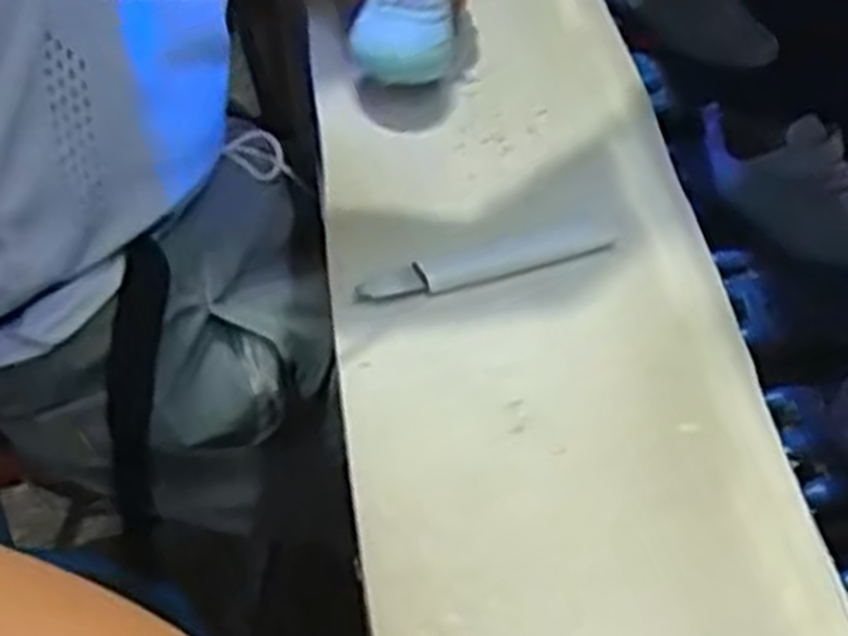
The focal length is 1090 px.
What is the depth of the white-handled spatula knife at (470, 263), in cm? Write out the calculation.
Opposite edges: (355, 299), (616, 234)
True span across the line of sight ≈ 17.2 cm
Apparent span = √((616 − 355)² + (299 − 234)²) = 269 px
Depth = focal length × true span ÷ apparent span = 1090 × 17.2 ÷ 269 = 69.7 cm
